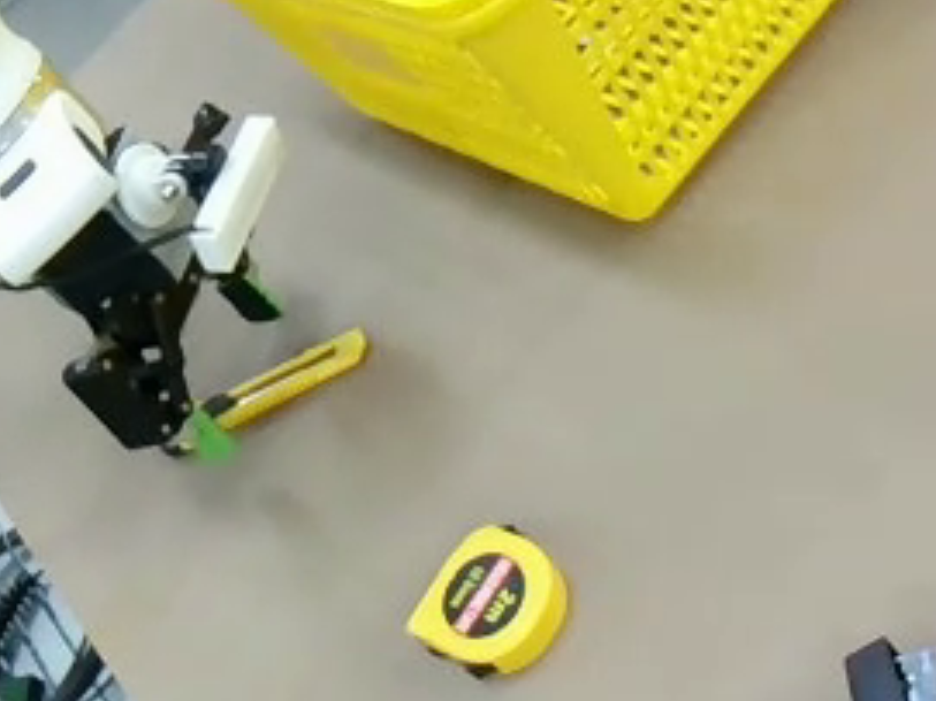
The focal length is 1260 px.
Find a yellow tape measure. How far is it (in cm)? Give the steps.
Location: (492, 609)
Endpoints: (460, 660), (537, 545)
Size in pixels = sqrt((537 - 460)**2 + (660 - 545)**2) = 138 px
True size ~ 5.8 cm
Distance from the camera = focal length * true size / size in pixels = 1260 * 5.8 / 138 = 53.0 cm
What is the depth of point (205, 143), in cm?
56.0
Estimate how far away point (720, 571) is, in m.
0.497
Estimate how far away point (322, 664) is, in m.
0.574
